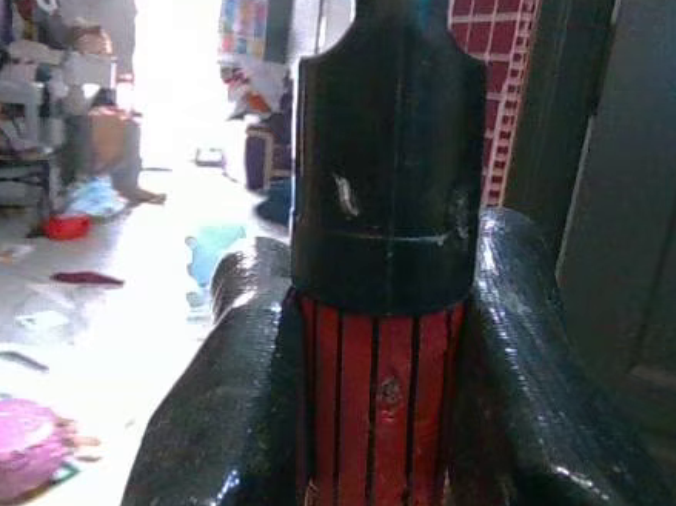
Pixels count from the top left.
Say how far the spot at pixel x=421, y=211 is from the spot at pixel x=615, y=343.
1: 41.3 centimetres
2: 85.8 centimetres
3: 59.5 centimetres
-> 2
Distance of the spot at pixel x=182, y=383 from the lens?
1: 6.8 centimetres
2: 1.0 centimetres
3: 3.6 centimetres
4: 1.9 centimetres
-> 1
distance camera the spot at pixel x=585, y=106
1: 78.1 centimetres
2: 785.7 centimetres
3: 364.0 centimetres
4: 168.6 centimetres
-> 1
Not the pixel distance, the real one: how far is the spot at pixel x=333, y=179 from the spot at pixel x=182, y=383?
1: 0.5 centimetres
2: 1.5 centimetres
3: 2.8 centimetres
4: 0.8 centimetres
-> 3
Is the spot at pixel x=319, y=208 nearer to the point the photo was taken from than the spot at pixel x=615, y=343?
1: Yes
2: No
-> 1
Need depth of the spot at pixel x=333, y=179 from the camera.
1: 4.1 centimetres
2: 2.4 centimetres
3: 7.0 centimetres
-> 3
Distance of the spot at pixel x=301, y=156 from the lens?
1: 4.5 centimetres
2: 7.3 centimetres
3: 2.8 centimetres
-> 2
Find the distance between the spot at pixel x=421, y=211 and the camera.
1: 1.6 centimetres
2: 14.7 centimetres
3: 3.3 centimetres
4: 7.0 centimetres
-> 4
